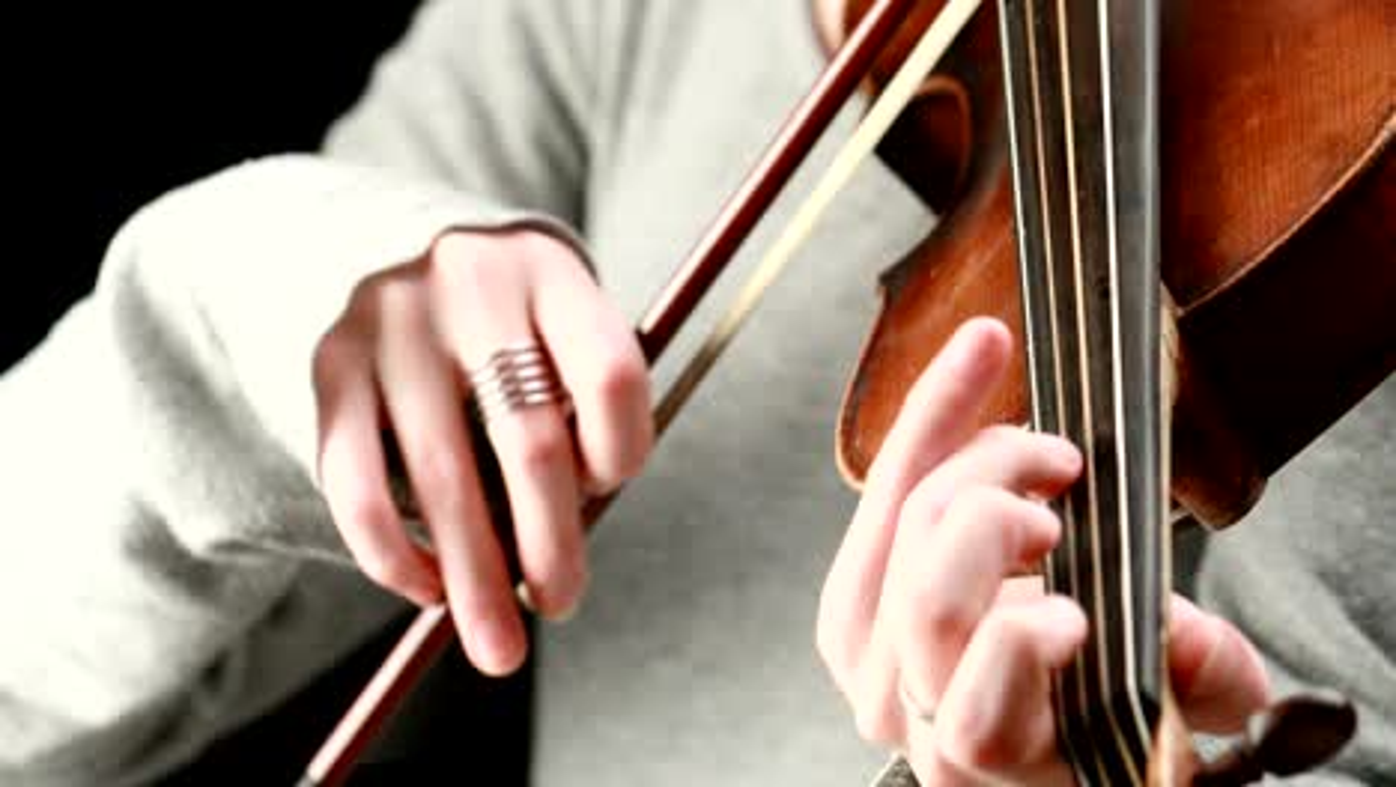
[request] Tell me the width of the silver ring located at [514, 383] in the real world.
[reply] 2.1 cm.
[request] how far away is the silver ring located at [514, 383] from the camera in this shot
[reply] 79.7 cm.
